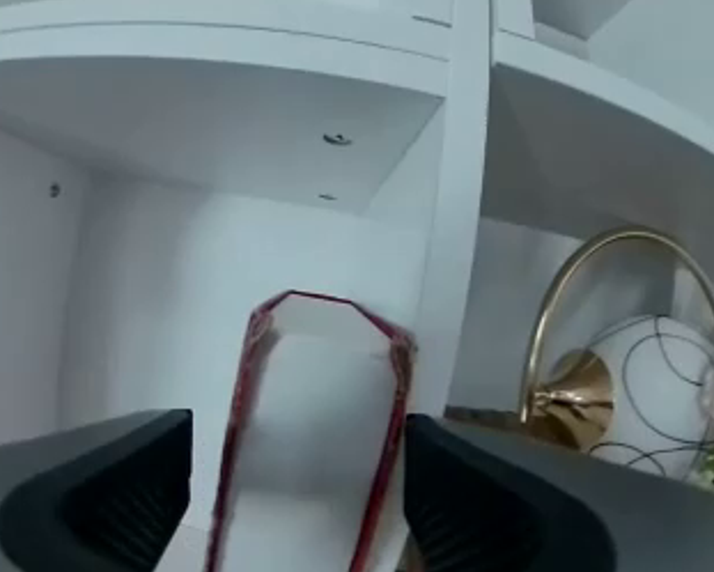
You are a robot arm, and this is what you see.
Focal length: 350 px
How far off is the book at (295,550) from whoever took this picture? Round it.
10 centimeters
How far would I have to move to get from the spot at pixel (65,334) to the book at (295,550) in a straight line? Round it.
38 centimeters
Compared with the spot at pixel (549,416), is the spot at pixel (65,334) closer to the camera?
no
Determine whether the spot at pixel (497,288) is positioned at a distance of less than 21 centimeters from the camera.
no
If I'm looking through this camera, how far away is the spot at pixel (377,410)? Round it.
10 centimeters
